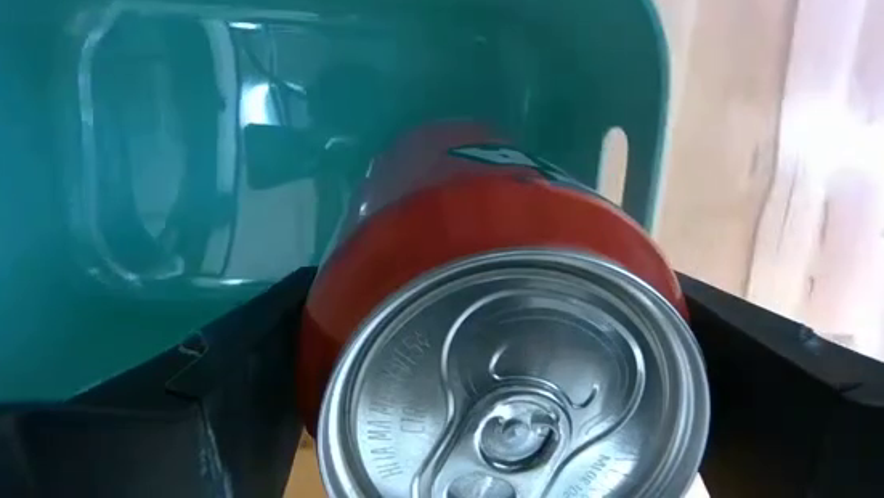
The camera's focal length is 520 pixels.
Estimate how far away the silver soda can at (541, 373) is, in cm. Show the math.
True size ≈ 5.1 cm
Edge pixels: (334, 373), (703, 373)
Size in the image = 703 − 334 = 369 px
Depth = focal length × true size / size in the image = 520 × 5.1 / 369 = 7.2 cm
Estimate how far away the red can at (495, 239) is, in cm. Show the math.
True size ≈ 4.9 cm
Edge pixels: (309, 299), (612, 203)
Size in the image = √((612 − 309)² + (299 − 203)²) = 318 px
Depth = focal length × true size / size in the image = 520 × 4.9 / 318 = 8.0 cm
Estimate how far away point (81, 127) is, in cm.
19.1
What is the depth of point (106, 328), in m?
0.187
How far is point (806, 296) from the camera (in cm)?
28.2
